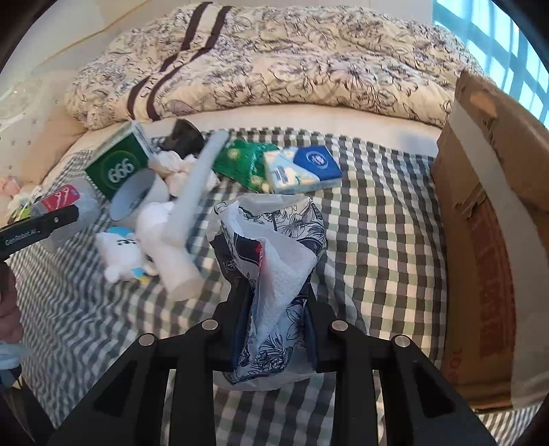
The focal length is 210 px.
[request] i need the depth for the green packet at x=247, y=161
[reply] 8.8 in
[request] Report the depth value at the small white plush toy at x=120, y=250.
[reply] 6.1 in
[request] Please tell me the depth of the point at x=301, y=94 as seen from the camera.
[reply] 12.8 in
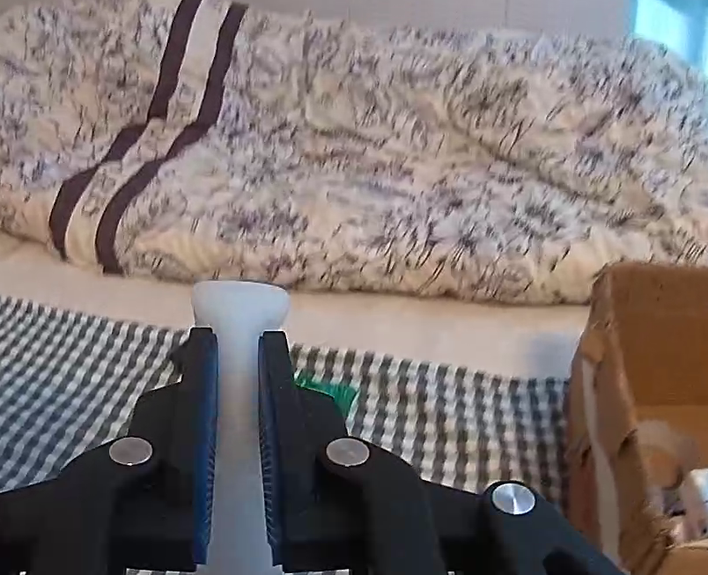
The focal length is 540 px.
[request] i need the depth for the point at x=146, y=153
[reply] 32.1 in
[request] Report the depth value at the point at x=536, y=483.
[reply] 16.3 in
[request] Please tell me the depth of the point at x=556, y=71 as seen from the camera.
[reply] 31.5 in
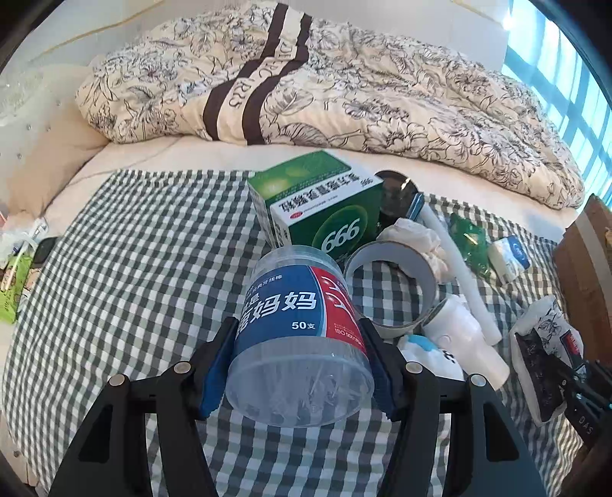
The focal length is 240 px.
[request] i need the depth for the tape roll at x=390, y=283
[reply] 8.4 in
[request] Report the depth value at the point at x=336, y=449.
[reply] 5.2 in
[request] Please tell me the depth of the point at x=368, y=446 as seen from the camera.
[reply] 5.2 in
